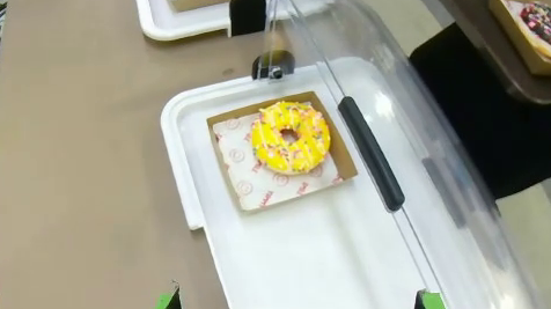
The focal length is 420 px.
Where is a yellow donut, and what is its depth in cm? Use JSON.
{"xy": [287, 156], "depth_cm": 48.0}
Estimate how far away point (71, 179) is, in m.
0.472
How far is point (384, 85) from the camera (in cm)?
36.1
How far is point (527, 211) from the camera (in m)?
1.534
